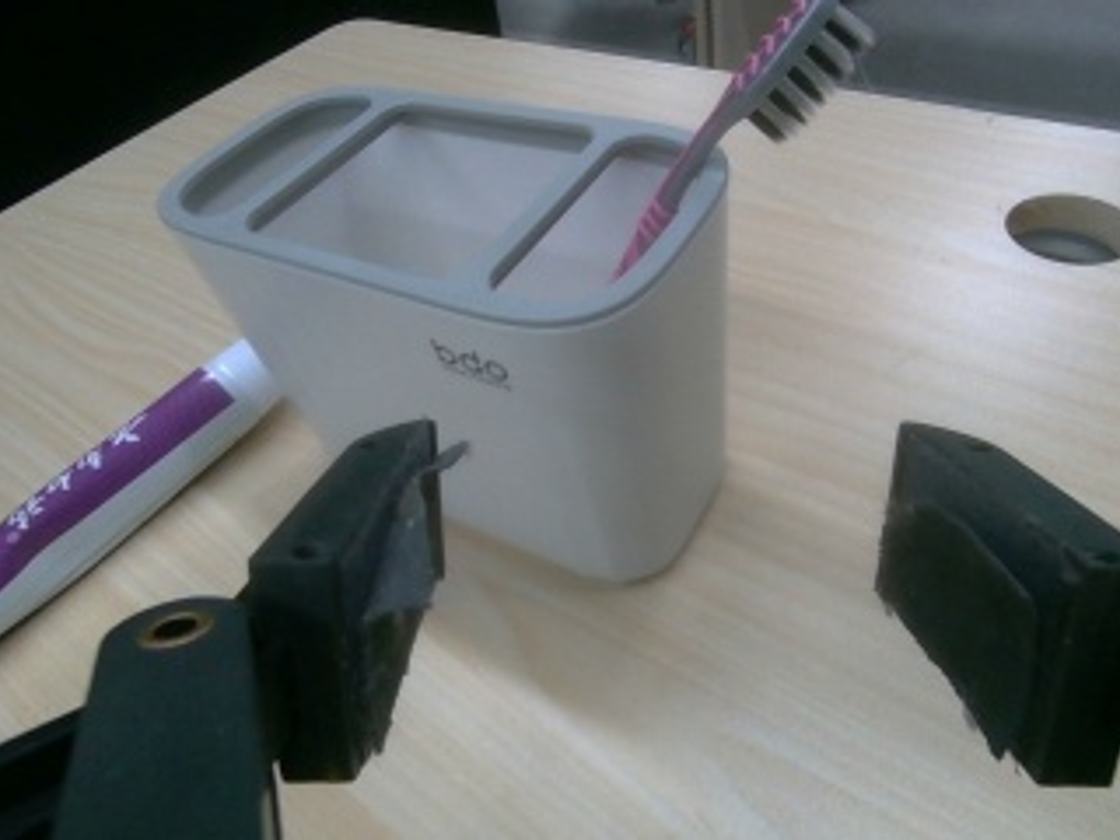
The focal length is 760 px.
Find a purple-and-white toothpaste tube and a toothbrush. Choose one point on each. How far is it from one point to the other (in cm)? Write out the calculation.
Purple-and-white toothpaste tube: pixel (78, 516), depth ≈ 25.9 cm
Toothbrush: pixel (803, 61), depth ≈ 16.0 cm
Offset across the image ≈ 24.6 cm
Depth offset = 25.9 - 16.0 = 9.9 cm
Total distance = √(offset across the image² + depth offset²) = √(24.6² + 9.9²) = 26.5 cm
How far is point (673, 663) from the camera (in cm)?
21.9
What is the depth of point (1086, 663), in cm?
6.7
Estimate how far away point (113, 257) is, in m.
0.41
